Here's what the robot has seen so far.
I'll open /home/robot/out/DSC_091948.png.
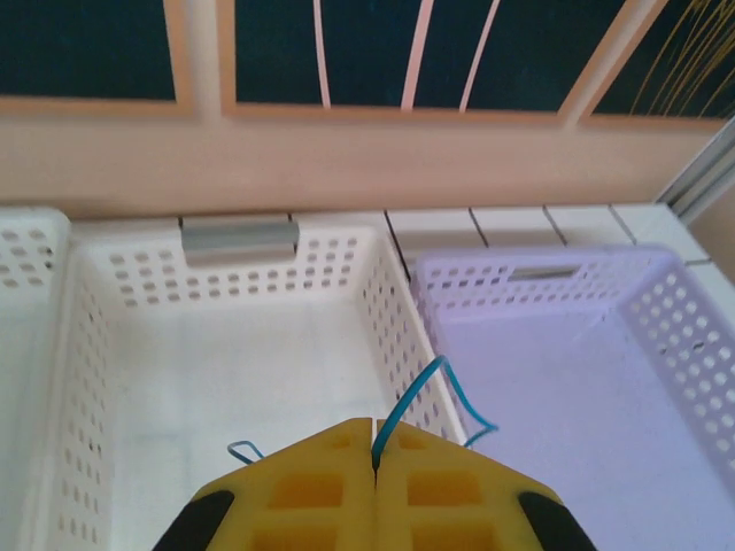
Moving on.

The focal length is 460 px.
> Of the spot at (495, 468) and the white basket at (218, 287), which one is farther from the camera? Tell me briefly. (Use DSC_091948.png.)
The farther one is the white basket at (218, 287).
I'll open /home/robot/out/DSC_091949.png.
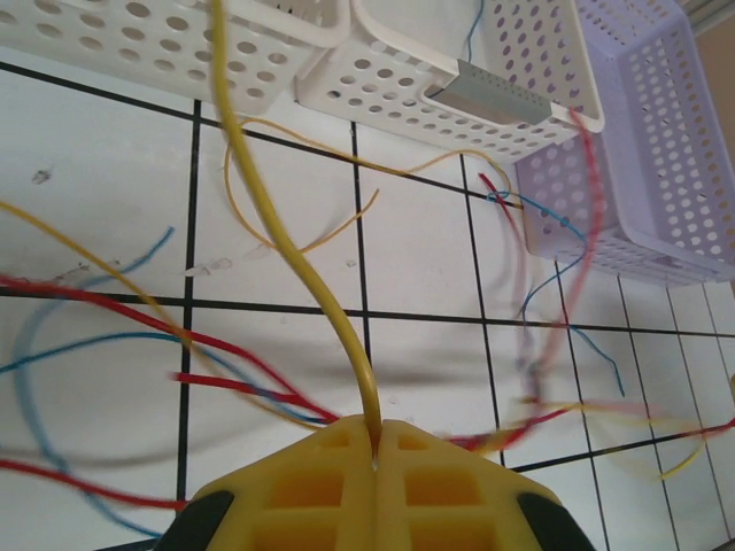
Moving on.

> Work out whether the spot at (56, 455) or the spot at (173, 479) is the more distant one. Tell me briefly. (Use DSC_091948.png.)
The more distant is the spot at (173, 479).
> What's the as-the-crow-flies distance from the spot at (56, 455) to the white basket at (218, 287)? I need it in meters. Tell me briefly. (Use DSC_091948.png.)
I get 0.162 meters.
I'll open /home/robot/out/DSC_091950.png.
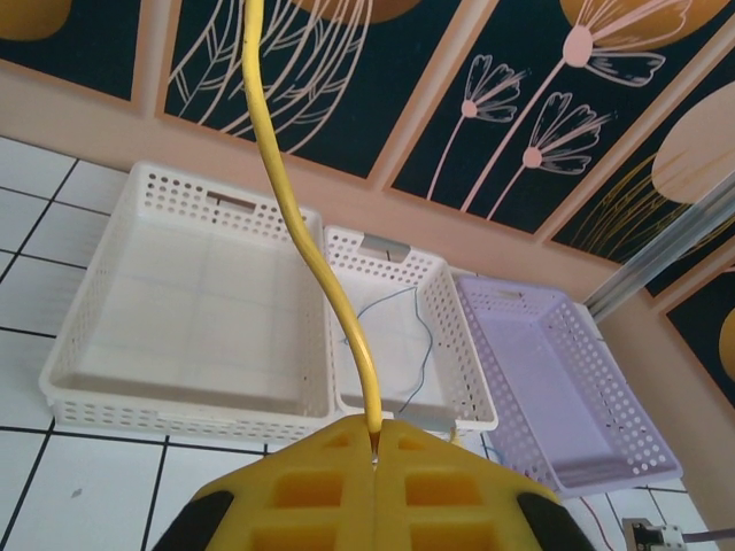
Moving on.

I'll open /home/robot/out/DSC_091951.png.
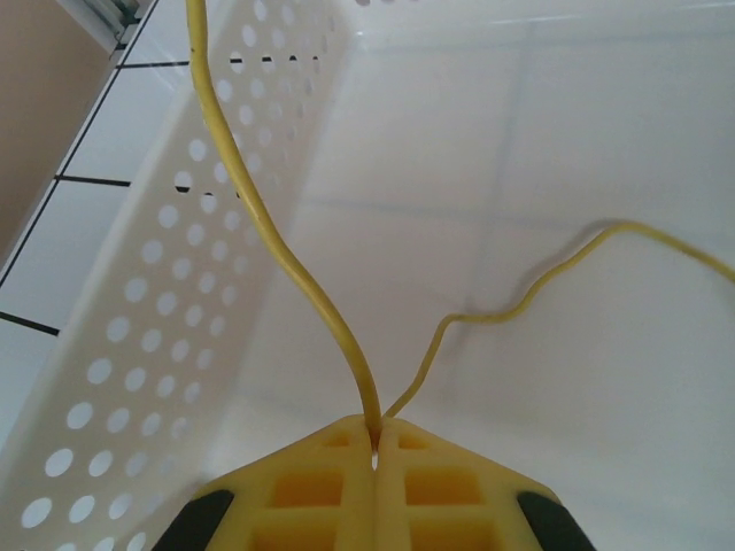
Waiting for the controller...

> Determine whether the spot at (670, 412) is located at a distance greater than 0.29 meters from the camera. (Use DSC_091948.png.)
Yes
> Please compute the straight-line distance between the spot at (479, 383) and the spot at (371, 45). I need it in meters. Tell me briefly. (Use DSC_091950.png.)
Straight line: 0.456 meters.
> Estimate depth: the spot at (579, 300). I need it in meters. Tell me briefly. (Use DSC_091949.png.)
It's about 0.394 meters away.
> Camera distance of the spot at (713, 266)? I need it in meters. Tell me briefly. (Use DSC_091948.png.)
I'd say 0.537 meters.
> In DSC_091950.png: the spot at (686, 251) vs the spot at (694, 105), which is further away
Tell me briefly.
The spot at (686, 251), I'd say.
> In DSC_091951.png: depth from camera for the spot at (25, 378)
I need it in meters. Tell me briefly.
Estimated at 0.256 meters.
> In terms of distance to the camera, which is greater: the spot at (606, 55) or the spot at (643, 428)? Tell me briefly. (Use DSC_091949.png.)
Probably the spot at (606, 55).
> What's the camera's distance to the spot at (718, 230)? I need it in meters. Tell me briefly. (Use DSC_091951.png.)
About 0.165 meters.
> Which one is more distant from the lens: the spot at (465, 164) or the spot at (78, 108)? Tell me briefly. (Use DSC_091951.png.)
The spot at (78, 108) is further.
